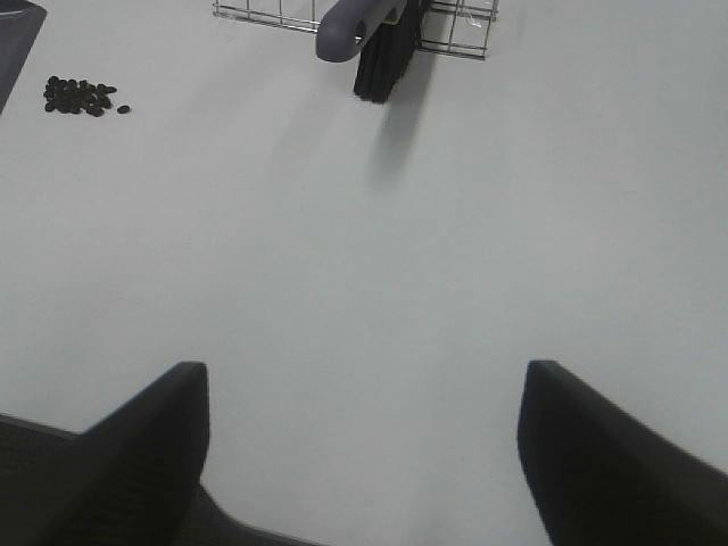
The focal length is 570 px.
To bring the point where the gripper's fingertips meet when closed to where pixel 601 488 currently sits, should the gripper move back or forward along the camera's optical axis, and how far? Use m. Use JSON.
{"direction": "back", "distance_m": 0.033}

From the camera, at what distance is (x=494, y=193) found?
474 millimetres

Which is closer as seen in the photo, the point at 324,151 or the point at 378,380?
the point at 378,380

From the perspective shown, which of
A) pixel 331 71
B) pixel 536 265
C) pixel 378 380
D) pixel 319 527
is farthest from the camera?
pixel 331 71

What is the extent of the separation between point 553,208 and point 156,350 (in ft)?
1.054

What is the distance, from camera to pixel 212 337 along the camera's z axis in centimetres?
38.7

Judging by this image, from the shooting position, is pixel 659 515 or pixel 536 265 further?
pixel 536 265

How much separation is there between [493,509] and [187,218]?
29.8cm

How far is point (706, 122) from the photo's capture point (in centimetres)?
53.6

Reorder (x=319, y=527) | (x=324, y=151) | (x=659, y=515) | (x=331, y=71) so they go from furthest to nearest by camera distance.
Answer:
(x=331, y=71) > (x=324, y=151) > (x=319, y=527) > (x=659, y=515)

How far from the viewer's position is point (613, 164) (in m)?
0.499

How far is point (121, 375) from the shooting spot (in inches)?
14.54

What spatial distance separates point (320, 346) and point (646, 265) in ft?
0.836

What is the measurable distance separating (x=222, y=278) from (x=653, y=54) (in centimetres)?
49.7

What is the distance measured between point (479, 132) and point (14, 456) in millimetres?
426

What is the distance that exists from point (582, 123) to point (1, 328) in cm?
49.9

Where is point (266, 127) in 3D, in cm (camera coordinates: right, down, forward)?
(-8.8, -11.3, 51.2)

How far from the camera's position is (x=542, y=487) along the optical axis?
0.109m

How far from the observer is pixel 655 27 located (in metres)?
0.626

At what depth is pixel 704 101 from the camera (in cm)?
55.3

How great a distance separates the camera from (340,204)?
46.1 cm

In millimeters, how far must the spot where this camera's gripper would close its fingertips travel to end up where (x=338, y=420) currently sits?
248

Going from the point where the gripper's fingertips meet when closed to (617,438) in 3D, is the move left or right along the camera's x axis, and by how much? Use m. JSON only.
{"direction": "right", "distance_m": 0.038}

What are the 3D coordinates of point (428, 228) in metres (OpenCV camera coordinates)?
(0.051, -0.020, 0.450)

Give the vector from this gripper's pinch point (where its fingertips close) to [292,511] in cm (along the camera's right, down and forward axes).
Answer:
(-4.1, 11.5, 20.5)

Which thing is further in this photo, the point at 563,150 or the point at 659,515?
the point at 563,150

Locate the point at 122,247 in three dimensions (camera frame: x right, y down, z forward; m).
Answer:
(-0.181, -0.005, 0.428)
